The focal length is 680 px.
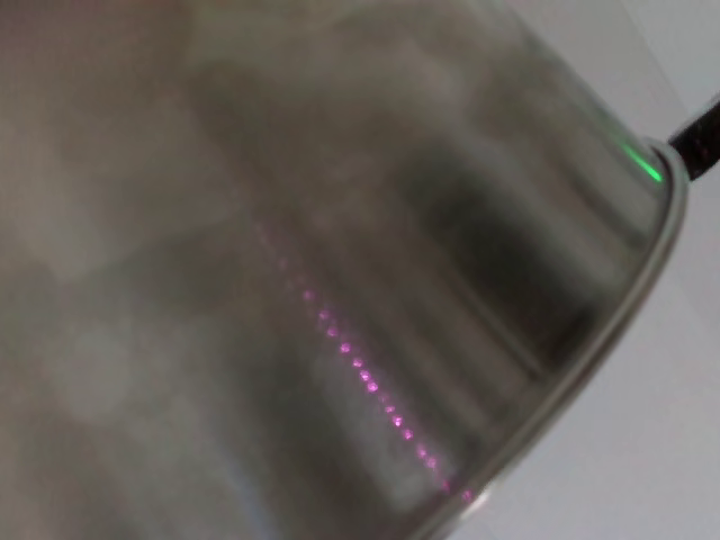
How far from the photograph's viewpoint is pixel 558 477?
48.5 centimetres

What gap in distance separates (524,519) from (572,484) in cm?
4.1

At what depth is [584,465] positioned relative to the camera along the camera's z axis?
1.587 feet

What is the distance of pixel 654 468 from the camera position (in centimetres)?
47.8

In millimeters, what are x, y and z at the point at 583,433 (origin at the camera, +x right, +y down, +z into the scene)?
(152, 115, 485)

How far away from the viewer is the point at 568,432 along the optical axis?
1.589ft

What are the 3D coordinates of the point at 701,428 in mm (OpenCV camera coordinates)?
(230, 108, 474)

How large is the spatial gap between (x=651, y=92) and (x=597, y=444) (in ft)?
0.788

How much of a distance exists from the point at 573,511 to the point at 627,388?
3.70 inches

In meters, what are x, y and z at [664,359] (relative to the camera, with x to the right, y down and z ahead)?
(0.204, 0.060, 0.473)

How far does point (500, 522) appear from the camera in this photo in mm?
485

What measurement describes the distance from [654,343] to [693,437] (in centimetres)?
7.2

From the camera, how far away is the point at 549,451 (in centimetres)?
48.7

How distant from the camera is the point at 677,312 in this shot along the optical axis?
465 millimetres

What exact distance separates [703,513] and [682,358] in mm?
106

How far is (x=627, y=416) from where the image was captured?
481 millimetres

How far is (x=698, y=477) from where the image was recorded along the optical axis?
1.553 feet

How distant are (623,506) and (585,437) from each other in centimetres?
5.3
